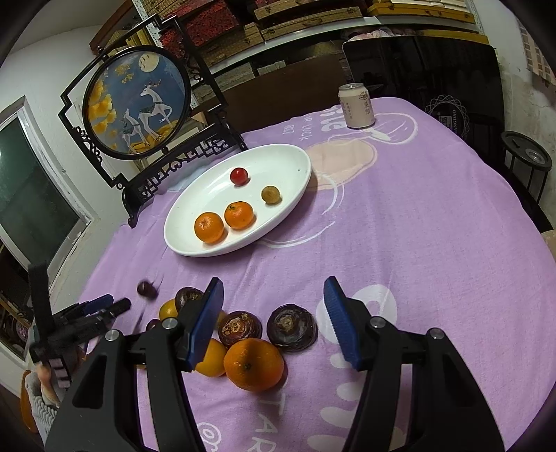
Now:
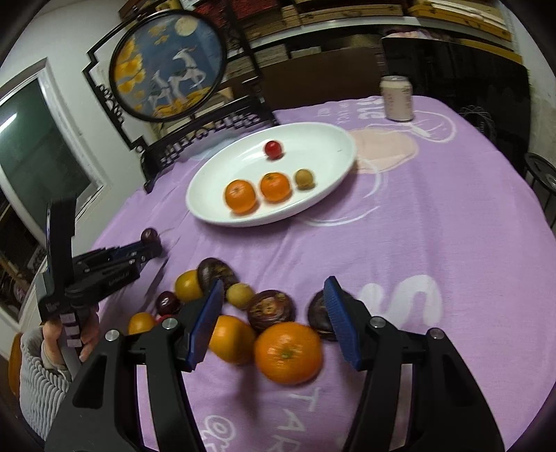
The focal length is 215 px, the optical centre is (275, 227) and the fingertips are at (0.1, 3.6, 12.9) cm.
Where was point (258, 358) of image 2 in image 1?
[226, 370]
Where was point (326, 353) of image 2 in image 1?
[287, 363]
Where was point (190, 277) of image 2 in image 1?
[171, 305]
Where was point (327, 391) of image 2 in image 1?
[293, 397]
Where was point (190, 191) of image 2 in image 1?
[166, 226]
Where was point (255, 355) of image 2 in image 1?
[225, 368]
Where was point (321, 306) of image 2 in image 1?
[278, 323]
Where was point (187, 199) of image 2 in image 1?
[164, 234]
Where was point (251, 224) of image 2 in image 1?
[219, 253]
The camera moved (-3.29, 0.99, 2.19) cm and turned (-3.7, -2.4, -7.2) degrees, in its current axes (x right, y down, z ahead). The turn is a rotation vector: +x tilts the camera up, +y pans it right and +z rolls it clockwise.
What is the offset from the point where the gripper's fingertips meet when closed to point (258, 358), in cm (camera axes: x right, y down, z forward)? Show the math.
In image 1: (226, 370)
Lens distortion: too large to triangulate
Depth by eye ≈ 12.0 cm
Right of the camera ≈ -1.1 cm
Down from the camera ≈ 8.5 cm
From the fingertips = (right, down, depth) - fingertips = (-1.1, 8.5, 12.0) - (0.1, 3.6, 12.9) = (-1.2, 4.9, -0.9) cm
Would the fingertips close on that exact spot? no
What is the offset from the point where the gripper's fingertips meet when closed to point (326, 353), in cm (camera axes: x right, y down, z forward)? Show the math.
In image 1: (287, 363)
Lens distortion: too large to triangulate
Depth by eye ≈ 13.3 cm
Right of the camera ≈ 3.7 cm
Down from the camera ≈ 9.1 cm
From the fingertips = (right, down, depth) - fingertips = (3.7, 9.1, 13.3) - (0.1, 3.6, 12.9) = (3.6, 5.5, 0.4) cm
Would the fingertips close on that exact spot? no
